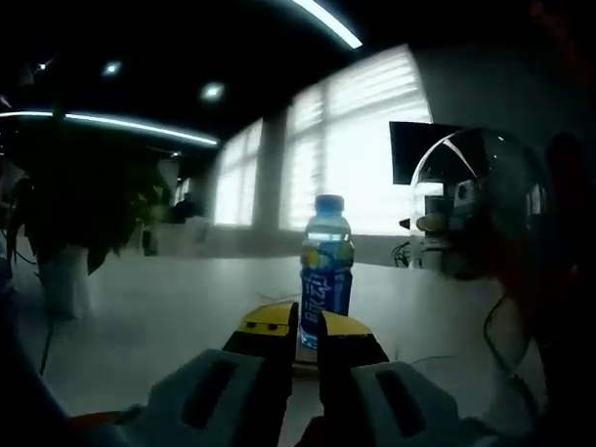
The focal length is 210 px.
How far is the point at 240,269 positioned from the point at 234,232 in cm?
273.8

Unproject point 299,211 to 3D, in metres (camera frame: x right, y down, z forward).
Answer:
(0.016, -0.140, 2.359)

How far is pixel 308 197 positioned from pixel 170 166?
4108mm

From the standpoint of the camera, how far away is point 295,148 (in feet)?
8.195

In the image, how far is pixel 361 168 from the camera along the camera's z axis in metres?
1.773

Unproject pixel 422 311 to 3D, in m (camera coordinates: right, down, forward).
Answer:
(0.295, 0.216, 0.396)

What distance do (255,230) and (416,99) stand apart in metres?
2.640

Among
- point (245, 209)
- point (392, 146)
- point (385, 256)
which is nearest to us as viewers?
point (392, 146)

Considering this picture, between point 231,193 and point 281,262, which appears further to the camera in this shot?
point 231,193

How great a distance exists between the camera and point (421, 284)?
2.129 feet

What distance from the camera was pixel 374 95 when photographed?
64.82 inches

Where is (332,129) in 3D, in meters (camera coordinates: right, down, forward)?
(0.371, -1.023, 2.054)

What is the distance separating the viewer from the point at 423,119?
1293 millimetres

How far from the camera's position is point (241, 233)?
3.305 metres

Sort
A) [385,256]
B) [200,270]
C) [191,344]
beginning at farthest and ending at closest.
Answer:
1. [385,256]
2. [200,270]
3. [191,344]

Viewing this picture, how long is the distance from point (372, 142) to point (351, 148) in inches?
9.56

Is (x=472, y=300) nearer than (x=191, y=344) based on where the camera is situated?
No

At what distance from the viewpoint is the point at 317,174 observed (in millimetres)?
2195

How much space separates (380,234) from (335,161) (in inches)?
34.74

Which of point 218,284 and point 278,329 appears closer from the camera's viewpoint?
point 278,329

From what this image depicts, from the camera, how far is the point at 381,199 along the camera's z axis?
5.318ft

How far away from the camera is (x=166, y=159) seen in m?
4.234

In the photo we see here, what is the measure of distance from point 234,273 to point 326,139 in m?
1.838
